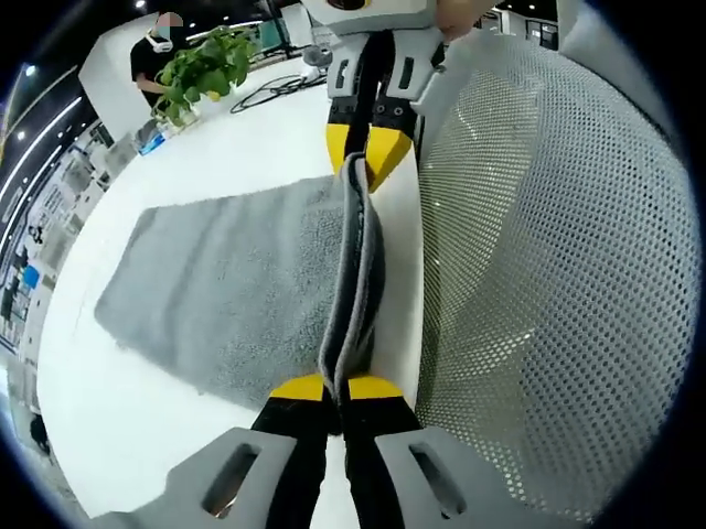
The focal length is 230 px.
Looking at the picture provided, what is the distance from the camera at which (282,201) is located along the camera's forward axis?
20.7 cm

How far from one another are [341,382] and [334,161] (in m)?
0.146

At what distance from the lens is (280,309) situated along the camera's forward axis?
0.491 ft

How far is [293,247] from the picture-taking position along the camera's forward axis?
175 mm

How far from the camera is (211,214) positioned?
8.63 inches

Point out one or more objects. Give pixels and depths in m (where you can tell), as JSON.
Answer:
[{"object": "round white table", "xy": [98, 430]}, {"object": "grey terry towel", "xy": [237, 292], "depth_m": 0.166}]

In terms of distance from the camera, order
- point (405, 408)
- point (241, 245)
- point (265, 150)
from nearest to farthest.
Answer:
point (405, 408) → point (241, 245) → point (265, 150)

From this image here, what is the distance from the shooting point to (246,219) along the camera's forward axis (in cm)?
20.3

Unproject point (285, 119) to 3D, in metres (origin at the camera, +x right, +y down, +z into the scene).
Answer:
(-0.121, -0.288, 0.376)

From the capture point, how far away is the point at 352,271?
123mm

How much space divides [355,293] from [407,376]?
0.063 meters

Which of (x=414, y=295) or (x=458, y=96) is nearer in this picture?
(x=414, y=295)

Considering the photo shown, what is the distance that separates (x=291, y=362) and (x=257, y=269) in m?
0.080

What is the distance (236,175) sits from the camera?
288 millimetres

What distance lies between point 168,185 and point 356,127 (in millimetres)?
420

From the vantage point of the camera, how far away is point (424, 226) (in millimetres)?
189

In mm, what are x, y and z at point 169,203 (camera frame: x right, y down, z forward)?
(-303, -110, 301)

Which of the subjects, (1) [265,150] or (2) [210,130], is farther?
(2) [210,130]
